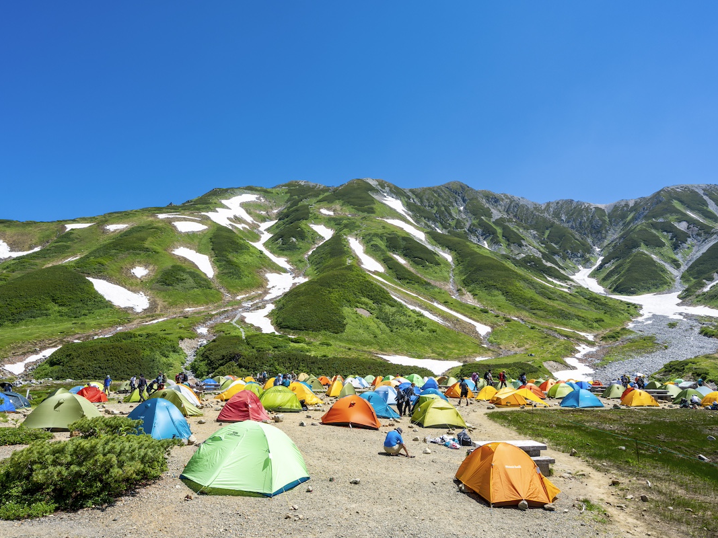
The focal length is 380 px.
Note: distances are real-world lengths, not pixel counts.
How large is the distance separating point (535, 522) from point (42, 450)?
13.3 m

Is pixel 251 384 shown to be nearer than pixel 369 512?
No

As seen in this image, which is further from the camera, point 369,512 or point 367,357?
point 367,357

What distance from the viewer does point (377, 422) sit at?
22524 mm

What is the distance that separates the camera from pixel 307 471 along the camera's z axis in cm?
1314

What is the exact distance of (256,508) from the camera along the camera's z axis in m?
10.7

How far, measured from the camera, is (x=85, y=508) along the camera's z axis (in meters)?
10.1

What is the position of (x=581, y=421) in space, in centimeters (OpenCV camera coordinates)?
(1560, 1079, 2665)

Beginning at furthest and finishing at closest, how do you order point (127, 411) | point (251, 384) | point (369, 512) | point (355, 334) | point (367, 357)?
1. point (355, 334)
2. point (367, 357)
3. point (251, 384)
4. point (127, 411)
5. point (369, 512)

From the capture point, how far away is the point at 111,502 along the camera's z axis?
10.5 metres

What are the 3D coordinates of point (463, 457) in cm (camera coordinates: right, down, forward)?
(475, 863, 1739)

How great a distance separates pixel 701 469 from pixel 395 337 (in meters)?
53.1

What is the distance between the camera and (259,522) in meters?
9.82

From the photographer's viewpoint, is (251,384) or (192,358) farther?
(192,358)

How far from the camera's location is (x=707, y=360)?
57.0 metres

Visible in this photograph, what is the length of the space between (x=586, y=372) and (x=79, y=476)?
215ft

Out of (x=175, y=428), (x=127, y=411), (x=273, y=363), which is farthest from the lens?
(x=273, y=363)

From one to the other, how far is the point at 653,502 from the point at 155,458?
52.2 feet

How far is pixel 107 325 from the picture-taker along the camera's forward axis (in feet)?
190

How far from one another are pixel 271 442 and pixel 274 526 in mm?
3138

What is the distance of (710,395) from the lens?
33.5 metres

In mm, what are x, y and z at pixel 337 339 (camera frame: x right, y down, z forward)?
(-3537, 11855, 63937)

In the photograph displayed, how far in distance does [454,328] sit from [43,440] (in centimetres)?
7283
